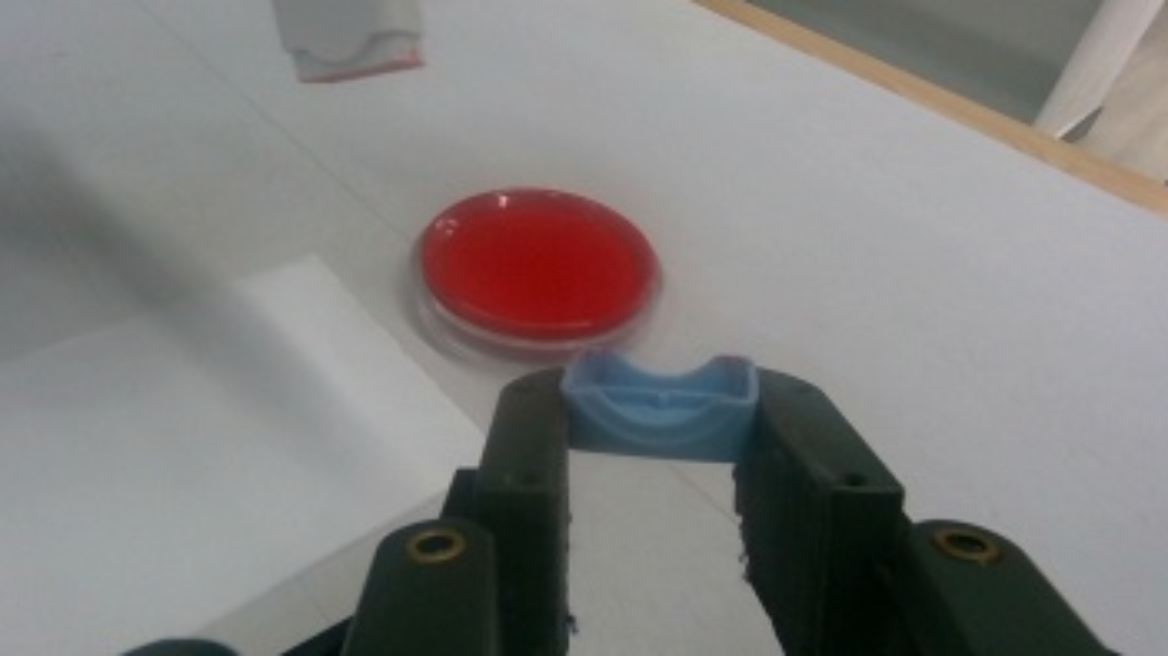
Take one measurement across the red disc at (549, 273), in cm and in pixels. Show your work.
Physical size ~ 7.4 cm
Edges: (420, 273), (657, 273)
Size in the image = 657 - 420 = 237 px
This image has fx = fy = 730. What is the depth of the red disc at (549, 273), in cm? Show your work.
Distance from the camera = focal length * physical size / size in the image = 730 * 7.4 / 237 = 22.8 cm
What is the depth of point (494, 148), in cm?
30.4
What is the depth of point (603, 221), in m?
0.248
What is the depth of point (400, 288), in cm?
23.5
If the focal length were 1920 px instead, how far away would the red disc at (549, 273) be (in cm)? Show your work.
Distance from the camera = focal length * physical size / size in the image = 1920 * 7.4 / 237 = 59.9 cm
